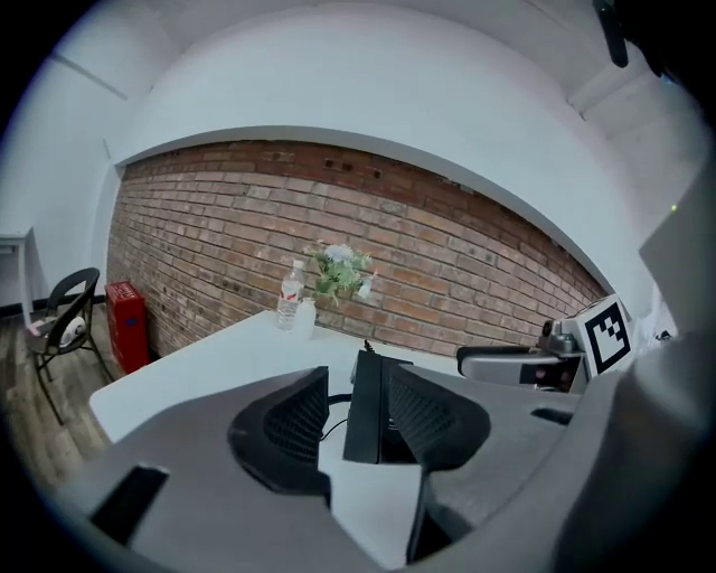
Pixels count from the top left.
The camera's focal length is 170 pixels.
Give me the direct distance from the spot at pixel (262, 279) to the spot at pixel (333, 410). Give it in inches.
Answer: Approximately 21.9 in
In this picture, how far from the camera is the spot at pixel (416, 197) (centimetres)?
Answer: Approximately 58.9 cm
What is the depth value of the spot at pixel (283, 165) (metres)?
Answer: Approximately 0.587 m
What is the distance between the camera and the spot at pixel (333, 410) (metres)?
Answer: Approximately 0.269 m
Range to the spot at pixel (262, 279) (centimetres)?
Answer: Approximately 62.6 cm
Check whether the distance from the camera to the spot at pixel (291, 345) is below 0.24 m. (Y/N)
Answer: N
